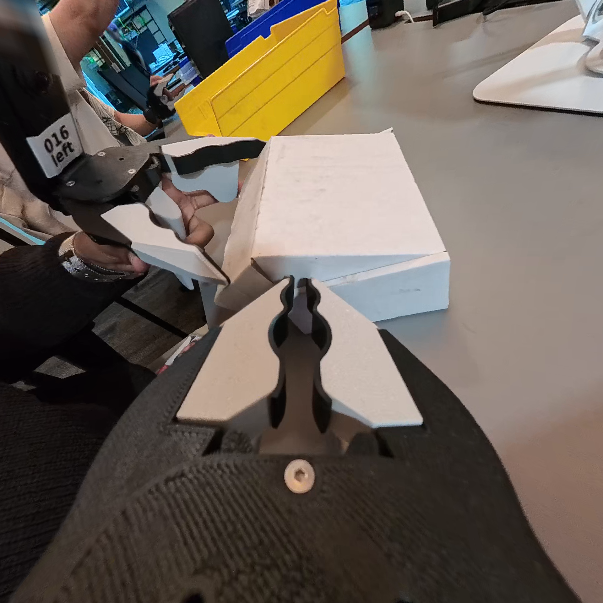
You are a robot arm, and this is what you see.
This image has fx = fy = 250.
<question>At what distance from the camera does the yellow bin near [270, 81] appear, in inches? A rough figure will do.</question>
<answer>16</answer>
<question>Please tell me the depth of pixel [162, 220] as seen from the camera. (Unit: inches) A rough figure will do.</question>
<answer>8</answer>
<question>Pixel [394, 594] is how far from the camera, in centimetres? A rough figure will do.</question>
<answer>4</answer>
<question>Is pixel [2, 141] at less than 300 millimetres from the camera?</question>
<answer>yep</answer>
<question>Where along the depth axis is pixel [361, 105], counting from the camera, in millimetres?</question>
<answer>393</answer>
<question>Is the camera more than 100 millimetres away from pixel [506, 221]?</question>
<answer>yep</answer>
